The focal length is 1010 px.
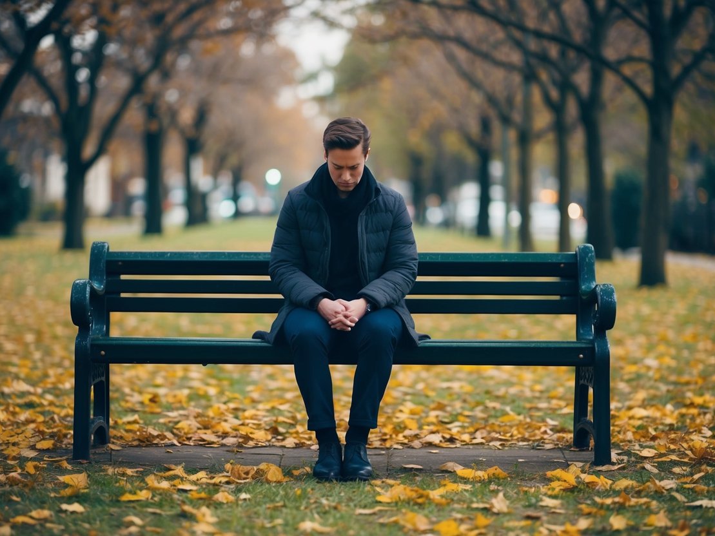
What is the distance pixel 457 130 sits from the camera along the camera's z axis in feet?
116

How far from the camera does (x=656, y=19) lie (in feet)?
48.2

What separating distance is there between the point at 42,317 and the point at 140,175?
195ft

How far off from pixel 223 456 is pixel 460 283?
142 cm

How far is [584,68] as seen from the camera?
26969mm

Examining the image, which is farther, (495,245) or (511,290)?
(495,245)

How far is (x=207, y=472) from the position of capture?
446cm

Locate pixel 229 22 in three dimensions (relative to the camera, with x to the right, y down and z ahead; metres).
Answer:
(-3.35, -6.43, 26.46)

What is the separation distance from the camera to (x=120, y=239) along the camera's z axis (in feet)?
96.6

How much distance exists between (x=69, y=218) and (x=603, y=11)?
12.6 metres

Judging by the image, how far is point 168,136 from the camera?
4291 cm

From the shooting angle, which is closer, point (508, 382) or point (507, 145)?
point (508, 382)

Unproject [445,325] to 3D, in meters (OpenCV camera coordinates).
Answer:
(1.00, 0.65, 11.45)

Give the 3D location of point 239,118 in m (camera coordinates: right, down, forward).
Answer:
(-5.46, -6.91, 46.83)

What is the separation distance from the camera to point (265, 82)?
40817 millimetres

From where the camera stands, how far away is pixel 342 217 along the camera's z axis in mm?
4668

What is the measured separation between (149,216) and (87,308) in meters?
27.4

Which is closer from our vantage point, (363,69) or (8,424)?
(8,424)

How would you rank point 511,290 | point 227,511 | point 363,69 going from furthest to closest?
point 363,69, point 511,290, point 227,511

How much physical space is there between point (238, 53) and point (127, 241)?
350 inches

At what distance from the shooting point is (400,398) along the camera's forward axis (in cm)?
689

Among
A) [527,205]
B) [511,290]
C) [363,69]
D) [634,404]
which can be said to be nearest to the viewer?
[511,290]

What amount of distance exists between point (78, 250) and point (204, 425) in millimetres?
18431
